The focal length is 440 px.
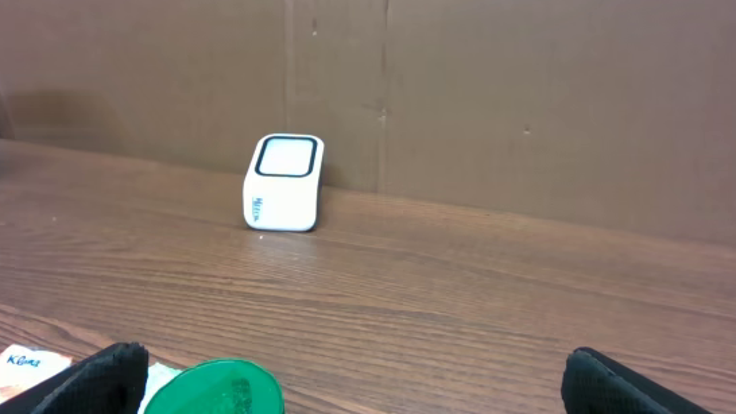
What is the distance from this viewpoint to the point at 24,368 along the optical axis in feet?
0.95

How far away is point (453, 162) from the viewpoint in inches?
23.99

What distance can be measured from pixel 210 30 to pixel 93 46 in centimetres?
23.6

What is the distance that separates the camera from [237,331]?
37.2cm

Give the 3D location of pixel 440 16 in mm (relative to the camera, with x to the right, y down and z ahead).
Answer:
(89, -235, 541)

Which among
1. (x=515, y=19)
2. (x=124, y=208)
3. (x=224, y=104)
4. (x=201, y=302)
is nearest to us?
(x=201, y=302)

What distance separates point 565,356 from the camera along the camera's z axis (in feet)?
1.19

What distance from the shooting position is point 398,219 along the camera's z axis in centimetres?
58.6

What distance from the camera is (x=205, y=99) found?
68.3 cm

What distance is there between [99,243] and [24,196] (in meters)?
0.21

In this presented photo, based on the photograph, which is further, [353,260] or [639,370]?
[353,260]

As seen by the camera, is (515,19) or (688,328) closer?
(688,328)

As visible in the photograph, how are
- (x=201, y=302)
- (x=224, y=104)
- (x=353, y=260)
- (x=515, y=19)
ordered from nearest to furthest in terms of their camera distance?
(x=201, y=302) → (x=353, y=260) → (x=515, y=19) → (x=224, y=104)

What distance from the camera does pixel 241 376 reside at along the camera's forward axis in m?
0.22

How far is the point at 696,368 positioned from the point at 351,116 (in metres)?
0.47

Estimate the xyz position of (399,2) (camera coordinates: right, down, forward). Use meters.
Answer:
(0.039, -0.256, 0.547)

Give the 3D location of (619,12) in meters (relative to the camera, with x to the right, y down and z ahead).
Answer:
(0.278, -0.215, 0.488)

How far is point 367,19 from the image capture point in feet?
1.86

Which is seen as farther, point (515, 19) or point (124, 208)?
point (124, 208)

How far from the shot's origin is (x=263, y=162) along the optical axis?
0.55m

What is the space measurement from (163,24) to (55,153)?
335mm

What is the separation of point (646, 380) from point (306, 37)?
59.9 centimetres

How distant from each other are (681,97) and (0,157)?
3.363 ft
